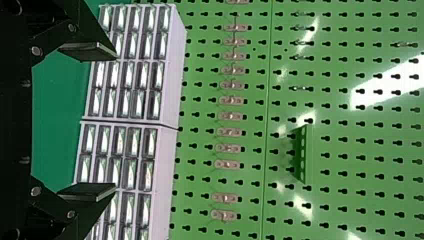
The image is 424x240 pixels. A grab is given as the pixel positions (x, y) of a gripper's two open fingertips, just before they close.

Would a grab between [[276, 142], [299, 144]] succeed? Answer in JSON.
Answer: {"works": false, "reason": "misses"}

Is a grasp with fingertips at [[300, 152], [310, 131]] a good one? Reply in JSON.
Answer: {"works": false, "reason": "too_narrow"}

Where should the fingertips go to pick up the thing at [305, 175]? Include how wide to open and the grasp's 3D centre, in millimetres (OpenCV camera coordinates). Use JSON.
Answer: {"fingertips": [[293, 158], [317, 148]], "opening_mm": 72, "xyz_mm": [258, 89, 603]}

